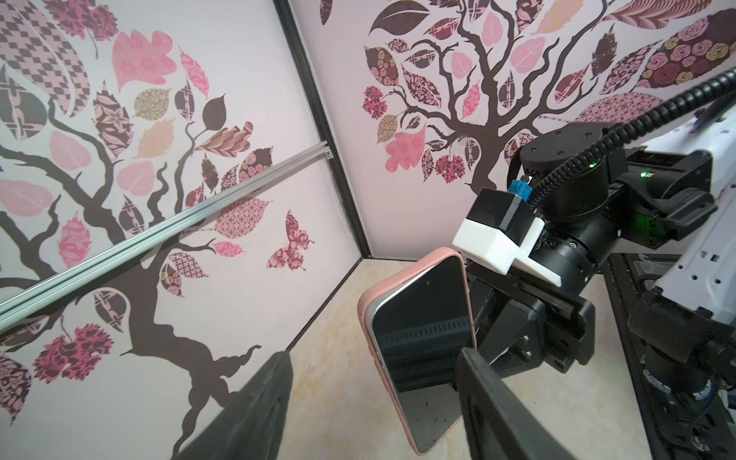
### Shift the hand to face the pink phone case at 443,253: how much over and up or down?
Move 4.5 centimetres to the right and 0.0 centimetres up to align with the pink phone case at 443,253.

### Along the approach direction, how far must the gripper still advance to reach the pink phone case at 443,253?
Estimated 7.0 centimetres.

